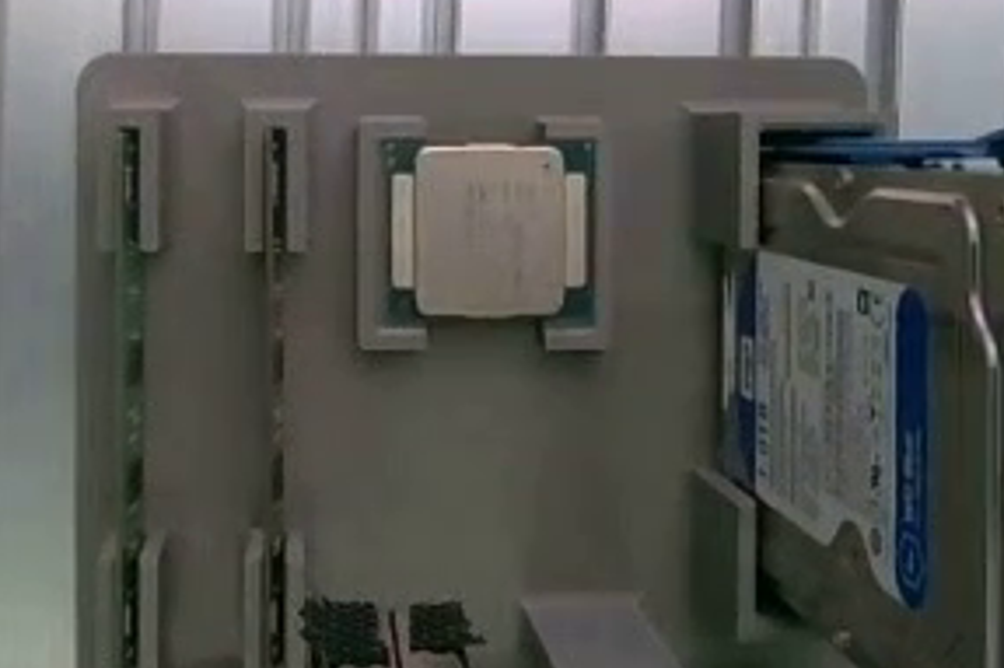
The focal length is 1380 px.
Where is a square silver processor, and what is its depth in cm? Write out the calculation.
Pixel: (484, 201)
Opposite edges: (489, 148), (489, 316)
Apparent size = 316 − 148 = 168 px
Actual size ≈ 4.2 cm
Depth = focal length × actual size / apparent size = 1380 × 4.2 / 168 = 34.5 cm
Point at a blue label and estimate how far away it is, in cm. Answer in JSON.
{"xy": [911, 351], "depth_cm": 25.1}
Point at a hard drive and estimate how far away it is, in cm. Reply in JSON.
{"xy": [960, 501], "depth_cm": 23.2}
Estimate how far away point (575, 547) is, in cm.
36.1
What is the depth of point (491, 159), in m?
0.35
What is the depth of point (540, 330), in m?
0.36
